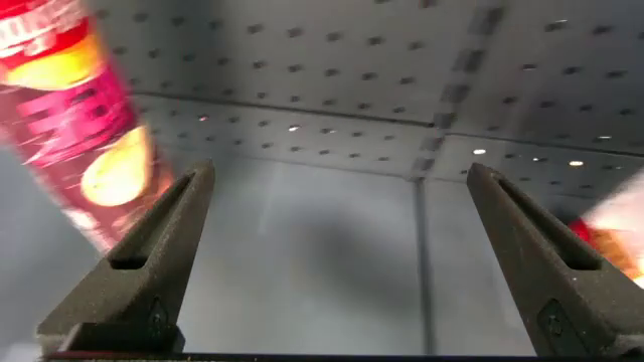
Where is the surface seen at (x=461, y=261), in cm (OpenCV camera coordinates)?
(10.6, 6.2, 24.5)

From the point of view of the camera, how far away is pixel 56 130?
0.147 metres

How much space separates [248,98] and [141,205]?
0.349 feet

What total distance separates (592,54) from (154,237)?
0.244 meters

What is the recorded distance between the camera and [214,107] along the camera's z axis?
0.258 meters

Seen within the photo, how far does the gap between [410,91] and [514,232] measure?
0.149m

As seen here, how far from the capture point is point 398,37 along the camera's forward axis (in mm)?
193

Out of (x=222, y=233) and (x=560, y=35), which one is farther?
(x=222, y=233)

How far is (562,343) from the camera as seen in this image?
2.88 inches

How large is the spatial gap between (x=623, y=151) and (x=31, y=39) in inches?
13.84

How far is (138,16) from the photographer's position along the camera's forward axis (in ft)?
0.697

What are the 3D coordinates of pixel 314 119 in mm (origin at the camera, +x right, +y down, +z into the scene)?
(-4, -47, 251)

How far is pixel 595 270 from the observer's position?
0.242 ft

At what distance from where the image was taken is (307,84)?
9.04 inches

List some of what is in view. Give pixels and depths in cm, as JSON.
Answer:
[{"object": "can", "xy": [75, 111], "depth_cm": 14.7}]

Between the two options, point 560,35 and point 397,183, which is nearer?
point 560,35

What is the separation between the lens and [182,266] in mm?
90

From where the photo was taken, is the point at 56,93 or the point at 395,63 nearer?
the point at 56,93
